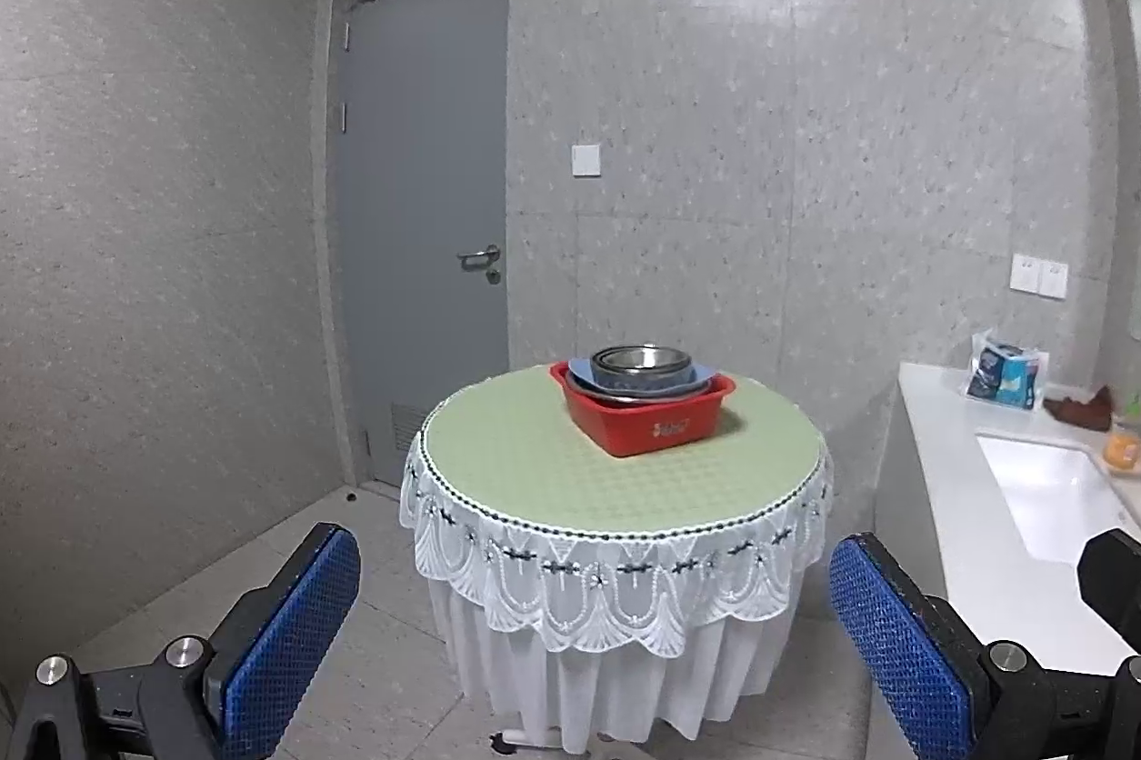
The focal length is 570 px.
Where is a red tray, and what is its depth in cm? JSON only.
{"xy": [627, 431], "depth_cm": 75.5}
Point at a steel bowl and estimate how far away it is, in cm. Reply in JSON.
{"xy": [627, 369], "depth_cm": 82.6}
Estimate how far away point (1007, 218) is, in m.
1.086
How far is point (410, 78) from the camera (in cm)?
186.2
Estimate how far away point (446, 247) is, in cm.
201.1
